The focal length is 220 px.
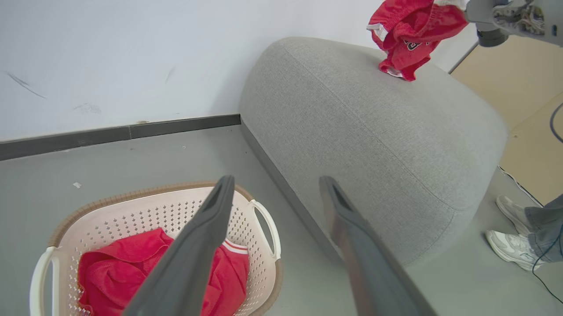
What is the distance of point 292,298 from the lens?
1.459 ft

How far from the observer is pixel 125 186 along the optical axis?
0.474 metres

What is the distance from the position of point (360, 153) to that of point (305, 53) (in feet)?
0.804

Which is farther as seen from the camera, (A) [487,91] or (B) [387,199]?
(A) [487,91]

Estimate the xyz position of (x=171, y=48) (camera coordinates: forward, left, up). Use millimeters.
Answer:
(446, 230, 218)

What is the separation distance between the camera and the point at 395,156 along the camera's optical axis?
336 millimetres

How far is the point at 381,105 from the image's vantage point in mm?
380

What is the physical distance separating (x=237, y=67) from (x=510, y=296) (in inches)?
50.51

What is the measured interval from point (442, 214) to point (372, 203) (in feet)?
0.318

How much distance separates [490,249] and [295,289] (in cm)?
102.3

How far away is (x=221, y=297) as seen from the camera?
345 millimetres

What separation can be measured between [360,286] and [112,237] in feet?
1.410

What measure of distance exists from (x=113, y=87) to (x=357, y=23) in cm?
68.3

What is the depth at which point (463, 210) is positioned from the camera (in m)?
0.318

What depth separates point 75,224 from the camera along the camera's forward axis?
27.4cm

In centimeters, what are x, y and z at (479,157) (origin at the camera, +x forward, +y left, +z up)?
(41.0, -38.8, -1.0)

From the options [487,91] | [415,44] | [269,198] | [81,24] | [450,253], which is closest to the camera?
[81,24]

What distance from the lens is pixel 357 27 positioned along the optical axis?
26.58 inches

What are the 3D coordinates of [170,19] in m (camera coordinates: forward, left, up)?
(0.405, 0.212, 0.255)

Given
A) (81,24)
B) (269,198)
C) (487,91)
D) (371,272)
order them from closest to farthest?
1. (371,272)
2. (81,24)
3. (269,198)
4. (487,91)

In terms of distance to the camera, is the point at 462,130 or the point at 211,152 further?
the point at 211,152

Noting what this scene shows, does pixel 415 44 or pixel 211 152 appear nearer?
pixel 415 44

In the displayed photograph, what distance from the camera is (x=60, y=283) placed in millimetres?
242
